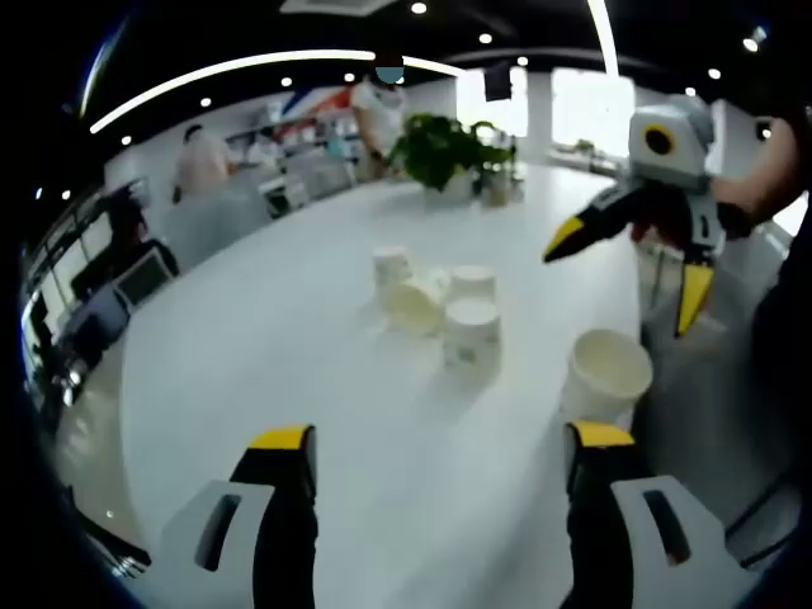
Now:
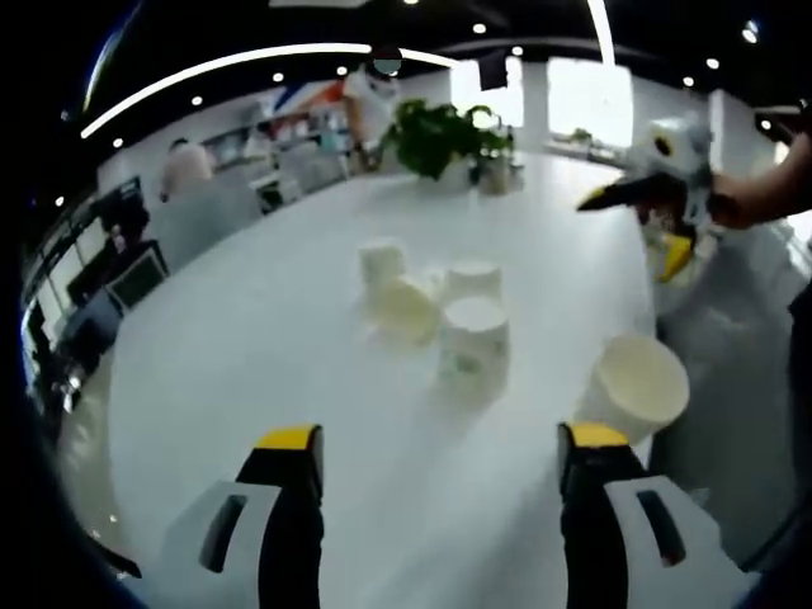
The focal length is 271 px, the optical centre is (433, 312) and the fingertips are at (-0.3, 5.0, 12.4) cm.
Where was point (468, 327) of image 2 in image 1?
[468, 323]
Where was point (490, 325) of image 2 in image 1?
[484, 320]
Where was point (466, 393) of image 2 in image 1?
[465, 381]
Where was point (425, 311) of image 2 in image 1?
[430, 311]
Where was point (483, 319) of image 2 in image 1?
[480, 315]
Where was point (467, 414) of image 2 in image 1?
[466, 400]
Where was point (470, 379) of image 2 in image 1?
[468, 369]
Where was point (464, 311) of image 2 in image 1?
[464, 310]
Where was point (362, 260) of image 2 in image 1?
[374, 265]
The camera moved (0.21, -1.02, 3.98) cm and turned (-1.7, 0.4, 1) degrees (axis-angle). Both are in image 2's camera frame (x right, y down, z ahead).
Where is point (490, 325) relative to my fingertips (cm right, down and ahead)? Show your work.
Match in image 1: (484, 320)
Lens distortion: small
With the camera's turn undone = (484, 320) rotated by (1.7, -0.4, -1) degrees = (482, 311)
Shift in y = 311 − 325 = -14 px
Pixels from centre = 311 − 312 = -1 px
Depth = (focal length × move down − pixels from centre × move ahead) ÷ shift = (271 × (-1.02) − (-1) × 3.98) ÷ (-14) = (-276.42 − (-3.98)) ÷ (-14) = -272.44 ÷ (-14) = 19.5 cm
Right of the camera = (x − centre x) × depth ÷ focal length = (490 − 433) × 19.5 ÷ 271 = 4.1 cm
Down from the camera = (y − centre y) × depth ÷ focal length = (325 − 312) × 19.5 ÷ 271 = 0.9 cm
Offset = (right, down, depth) − fingertips = (4.1, 0.9, 19.5) − (-0.3, 5.0, 12.4) = (4.4, -4.1, 7.1) cm
Would closing now pinch that exact spot? no
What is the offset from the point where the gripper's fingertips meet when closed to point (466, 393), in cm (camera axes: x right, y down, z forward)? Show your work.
Match in image 1: (465, 381)
Lens distortion: too large to triangulate
Depth ≈ 23.9 cm
Right of the camera ≈ 3.0 cm
Down from the camera ≈ 7.5 cm
Offset = (right, down, depth) − fingertips = (3.0, 7.5, 23.9) − (-0.3, 5.0, 12.4) = (3.3, 2.5, 11.5) cm
Would closing now pinch that exact spot? no
